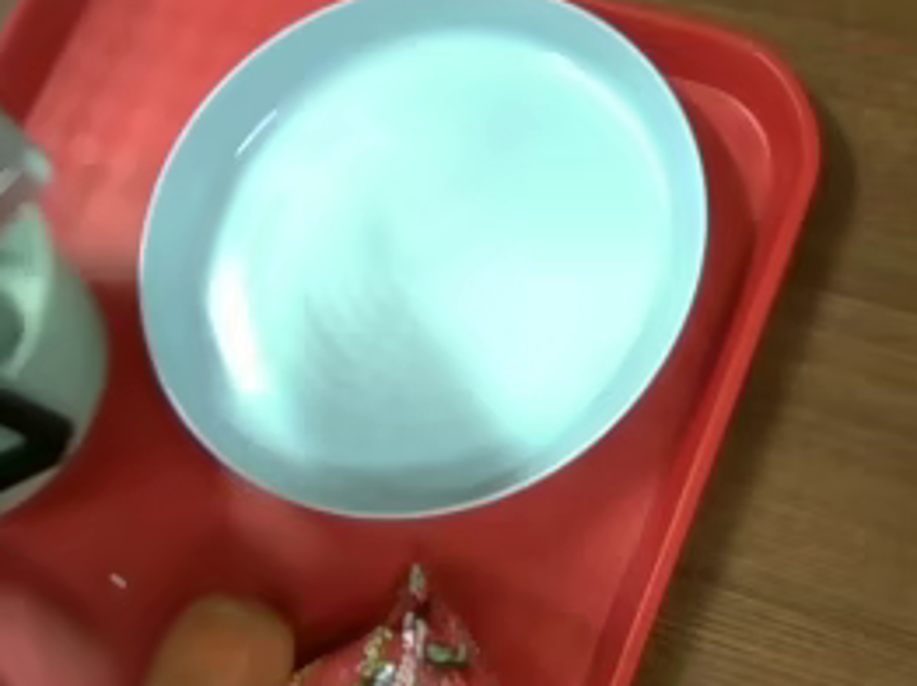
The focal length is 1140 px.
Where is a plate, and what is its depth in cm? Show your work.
Pixel: (425, 236)
Edges: (217, 455), (628, 45)
Apparent size = sqrt((628 - 217)^2 + (455 - 45)^2) = 581 px
True size ≈ 18.5 cm
Depth = focal length * true size / apparent size = 1140 * 18.5 / 581 = 36.3 cm
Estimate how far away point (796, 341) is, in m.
0.358
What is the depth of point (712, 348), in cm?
35.5
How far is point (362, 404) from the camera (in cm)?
36.4
